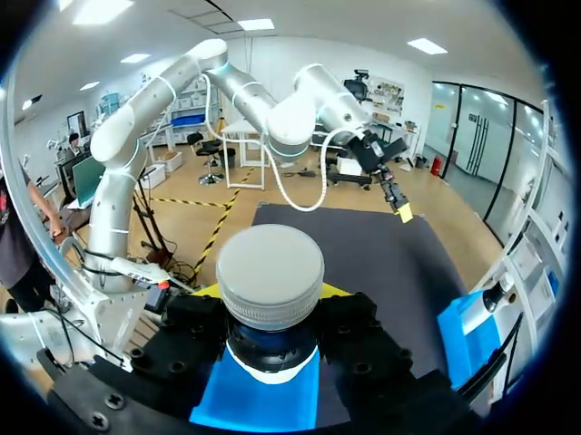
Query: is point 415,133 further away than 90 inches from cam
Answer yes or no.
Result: Yes.
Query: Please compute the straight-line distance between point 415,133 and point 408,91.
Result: About 104.0 centimeters.
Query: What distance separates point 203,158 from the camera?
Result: About 311.0 centimeters.
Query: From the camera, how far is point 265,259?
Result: About 7.2 centimeters.
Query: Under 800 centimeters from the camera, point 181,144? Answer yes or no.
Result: Yes.
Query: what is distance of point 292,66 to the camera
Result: About 314.9 centimeters.
